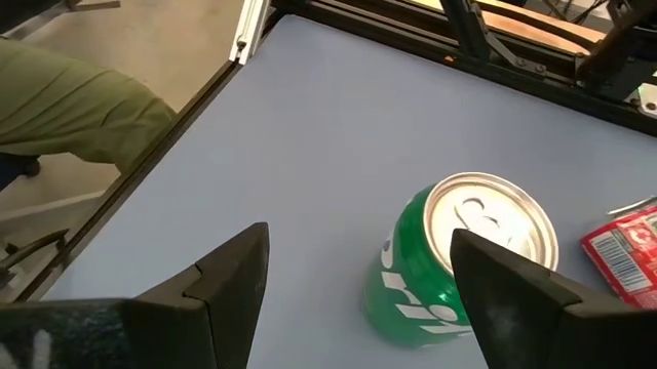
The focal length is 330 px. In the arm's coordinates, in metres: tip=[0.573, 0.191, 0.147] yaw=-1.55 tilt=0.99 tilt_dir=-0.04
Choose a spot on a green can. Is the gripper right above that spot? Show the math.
Green can: at (423, 269)
Going straight down, the gripper lands at: (329, 333)
Offset right in the picture ~ 0.028 m
Offset up in the picture ~ 0.001 m
Picture right, in the arm's axes = (cos(yaw), sin(yaw)) = (cos(-1.55), sin(-1.55)) = (0.021, -1.000)
Picture up, in the arm's axes = (-sin(yaw), cos(yaw)) = (1.000, 0.021)
Move = offset right * picture right + offset up * picture up = 0.028 * (0.021, -1.000) + 0.001 * (1.000, 0.021) = (0.002, -0.028) m
Goal = tip + move = (0.573, 0.191) + (0.002, -0.028) = (0.575, 0.163) m
Distance to move = sqrt(0.002**2 + (-0.028)**2) = 0.028 m
Lined up (within 0.02 m)? 0.028 >= 0.02, so no
